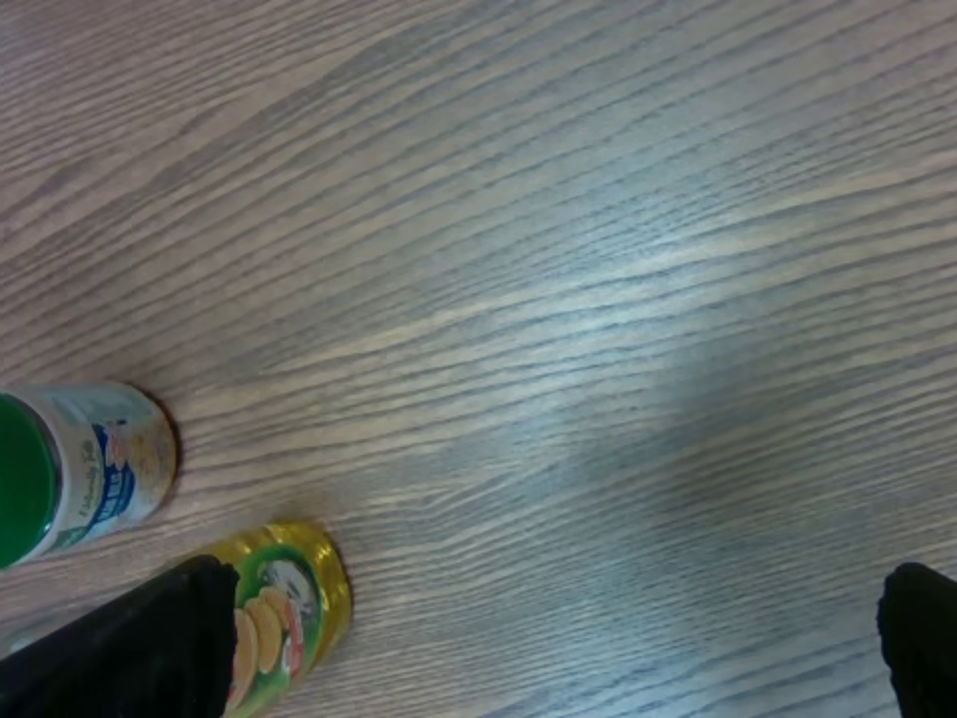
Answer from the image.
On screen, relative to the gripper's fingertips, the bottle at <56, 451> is higher.
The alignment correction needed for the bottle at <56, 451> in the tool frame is 19 cm to the left and 6 cm down.
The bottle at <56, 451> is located 23 cm from the end effector's fingertips.
